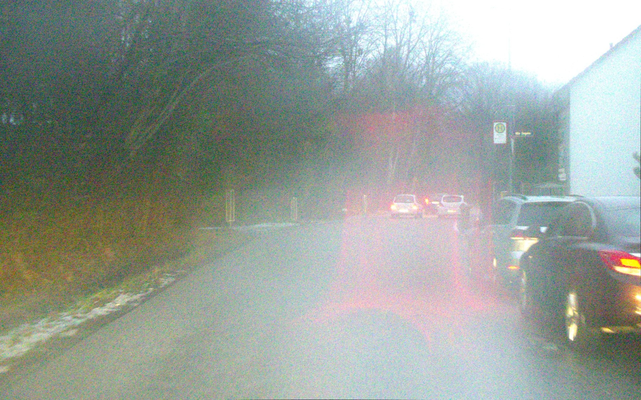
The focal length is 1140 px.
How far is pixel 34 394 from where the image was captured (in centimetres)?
831

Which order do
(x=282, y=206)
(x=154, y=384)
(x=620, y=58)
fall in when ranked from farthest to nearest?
(x=282, y=206), (x=620, y=58), (x=154, y=384)

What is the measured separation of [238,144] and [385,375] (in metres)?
41.1

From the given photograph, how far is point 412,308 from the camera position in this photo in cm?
1390

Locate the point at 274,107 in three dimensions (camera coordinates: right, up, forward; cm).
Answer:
(-192, 383, 5004)

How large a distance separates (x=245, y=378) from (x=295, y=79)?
44.0m

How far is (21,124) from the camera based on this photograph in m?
17.5

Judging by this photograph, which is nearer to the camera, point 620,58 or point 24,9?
point 24,9

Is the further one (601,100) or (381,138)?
(381,138)

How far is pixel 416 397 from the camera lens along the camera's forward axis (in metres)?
8.23

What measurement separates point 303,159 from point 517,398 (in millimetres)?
49293

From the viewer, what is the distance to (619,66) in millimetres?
40874

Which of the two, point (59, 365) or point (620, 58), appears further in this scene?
point (620, 58)

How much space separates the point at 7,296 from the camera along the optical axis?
52.1 ft

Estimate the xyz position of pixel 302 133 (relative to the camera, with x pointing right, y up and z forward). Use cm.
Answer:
(-73, 294, 5444)

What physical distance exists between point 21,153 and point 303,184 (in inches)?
1459

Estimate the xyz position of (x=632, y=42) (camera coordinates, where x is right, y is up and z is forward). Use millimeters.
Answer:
(11215, 5435, 40794)

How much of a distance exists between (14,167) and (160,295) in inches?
118

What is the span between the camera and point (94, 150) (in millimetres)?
21778

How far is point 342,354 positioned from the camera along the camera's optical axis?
10.3 metres

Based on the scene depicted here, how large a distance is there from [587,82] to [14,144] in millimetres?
27807

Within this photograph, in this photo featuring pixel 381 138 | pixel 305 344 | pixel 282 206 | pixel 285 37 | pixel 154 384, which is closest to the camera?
pixel 154 384

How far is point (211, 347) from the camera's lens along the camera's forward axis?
10.4m
